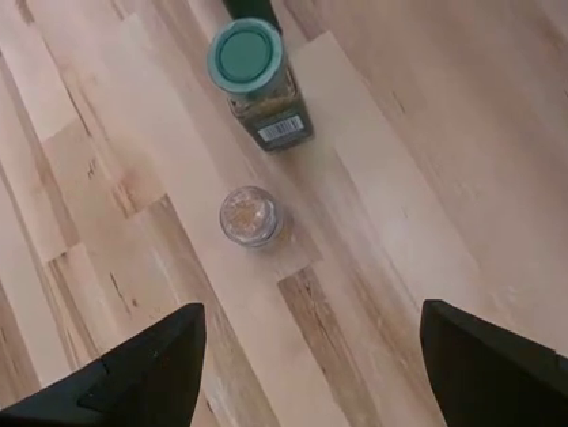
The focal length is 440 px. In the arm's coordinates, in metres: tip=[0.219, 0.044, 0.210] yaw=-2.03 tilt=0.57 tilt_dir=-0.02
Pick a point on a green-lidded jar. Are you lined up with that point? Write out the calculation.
Green-lidded jar: pixel (249, 68)
Where the gripper would land: (369, 314)
Gap right in the picture ~ -0.055 m
Gap up in the picture ~ 0.136 m
Picture right, in the arm's axes = (cos(yaw), sin(yaw)) = (cos(-2.03), sin(-2.03)) = (-0.443, -0.896)
Picture up, in the arm's axes = (-sin(yaw), cos(yaw)) = (0.896, -0.443)
Move = gap right * picture right + gap up * picture up = -0.055 * (-0.443, -0.896) + 0.136 * (0.896, -0.443) = (0.146, -0.011) m
Goal = tip + move = (0.219, 0.044) + (0.146, -0.011) = (0.365, 0.033) m
Distance to move = sqrt(0.146**2 + (-0.011)**2) = 0.146 m
Lined up (within 0.02 m)? 0.146 >= 0.02, so no
